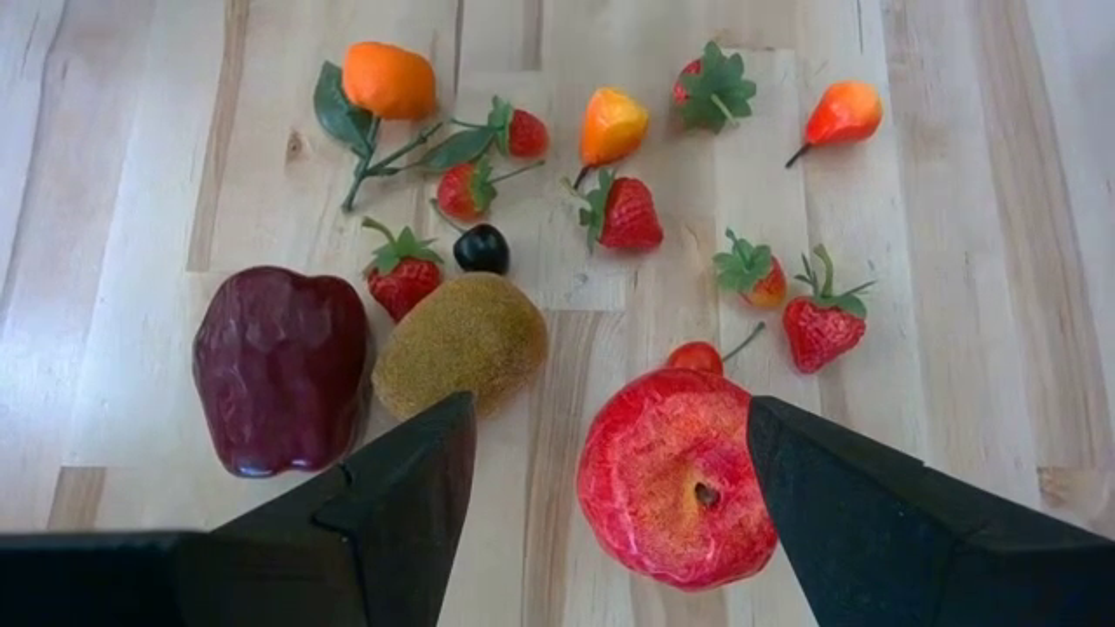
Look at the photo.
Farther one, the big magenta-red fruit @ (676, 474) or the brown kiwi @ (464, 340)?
My answer is the brown kiwi.
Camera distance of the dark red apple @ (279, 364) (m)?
The depth is 0.207 metres.
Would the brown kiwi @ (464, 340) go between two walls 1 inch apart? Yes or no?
no
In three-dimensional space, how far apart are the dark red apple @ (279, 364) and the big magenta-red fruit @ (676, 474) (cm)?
They're about 14.8 centimetres apart.
